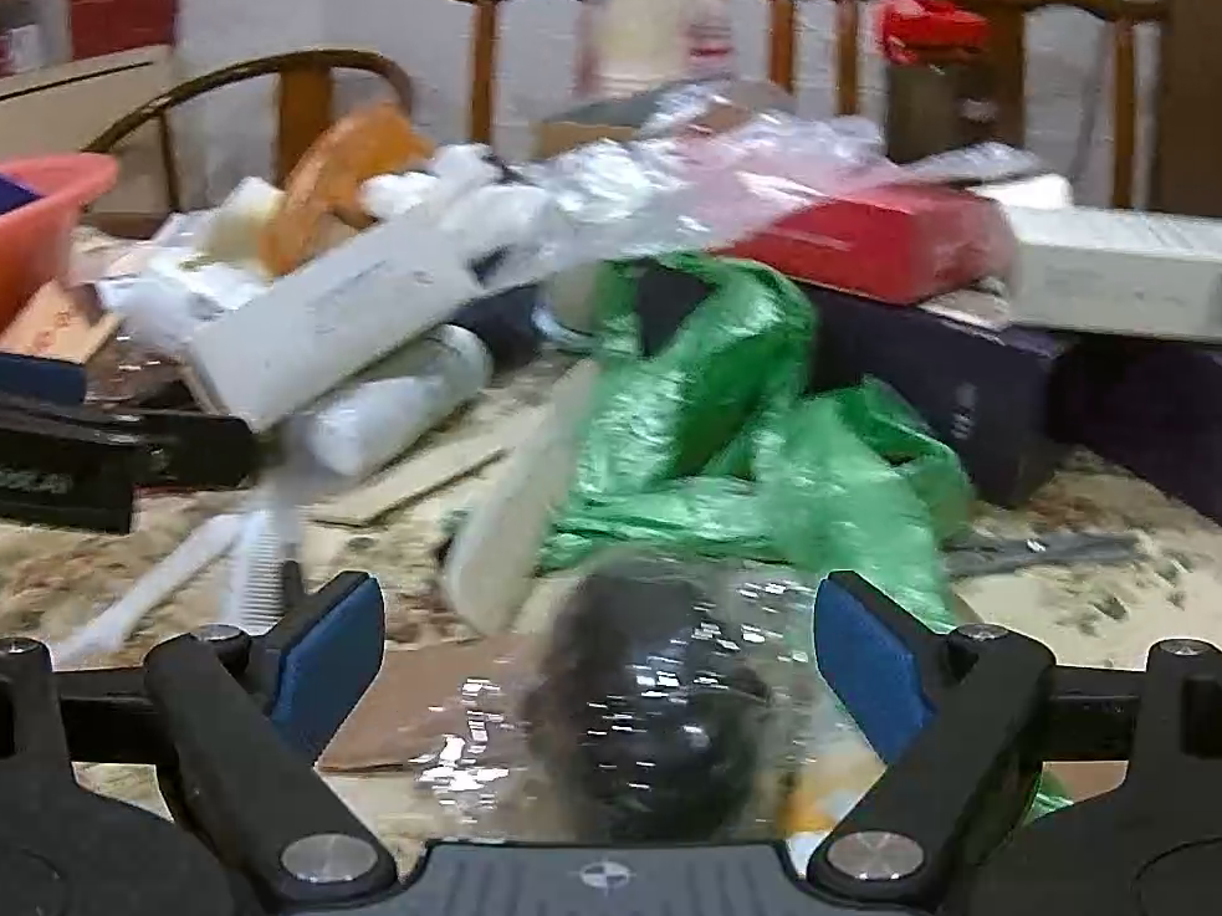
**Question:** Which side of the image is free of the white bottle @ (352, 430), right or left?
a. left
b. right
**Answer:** b. right

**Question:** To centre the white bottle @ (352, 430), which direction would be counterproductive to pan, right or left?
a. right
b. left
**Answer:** a. right

